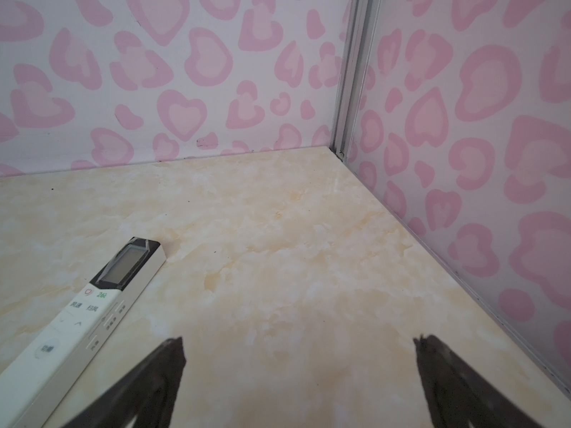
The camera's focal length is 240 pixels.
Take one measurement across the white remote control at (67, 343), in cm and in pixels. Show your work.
Actual span ≈ 3.6 cm
Edge pixels: (47, 325), (88, 363)
Apparent span = √((88 − 47)² + (363 − 325)²) = 56 px
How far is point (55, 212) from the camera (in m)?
0.28
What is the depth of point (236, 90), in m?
0.40
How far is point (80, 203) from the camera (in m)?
0.30
